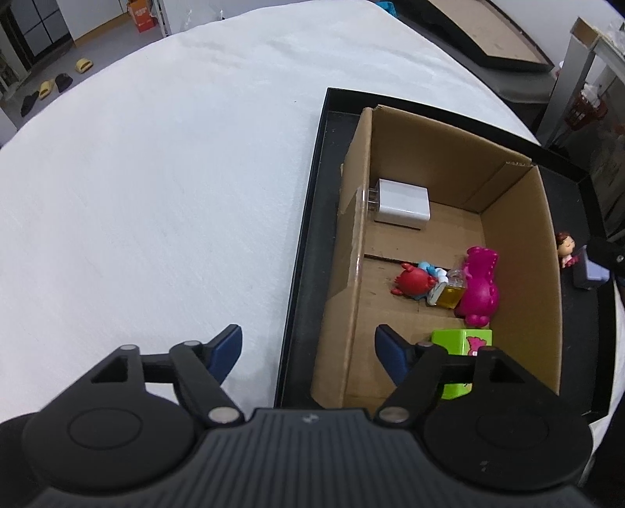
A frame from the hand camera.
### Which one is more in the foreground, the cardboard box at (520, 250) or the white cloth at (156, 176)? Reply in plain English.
Closer: the cardboard box

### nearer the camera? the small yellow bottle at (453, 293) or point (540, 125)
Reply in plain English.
The small yellow bottle at (453, 293) is closest.

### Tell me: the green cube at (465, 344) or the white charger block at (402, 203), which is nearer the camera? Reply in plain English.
The green cube is closer.

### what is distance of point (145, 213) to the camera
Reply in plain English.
Looks like 25.7 centimeters.

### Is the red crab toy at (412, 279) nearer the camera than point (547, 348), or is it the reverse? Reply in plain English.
point (547, 348)

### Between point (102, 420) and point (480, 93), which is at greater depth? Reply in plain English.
I think point (480, 93).

